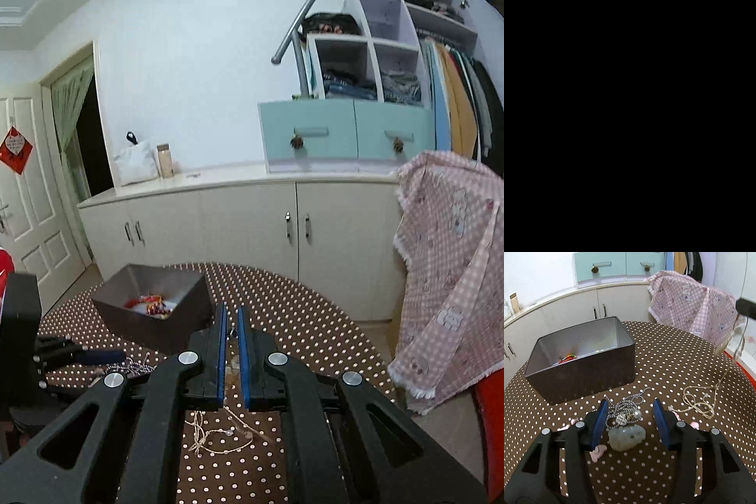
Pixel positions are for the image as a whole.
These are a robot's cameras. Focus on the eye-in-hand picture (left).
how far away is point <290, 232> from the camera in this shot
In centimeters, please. 89.4
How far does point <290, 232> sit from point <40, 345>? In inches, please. 33.0
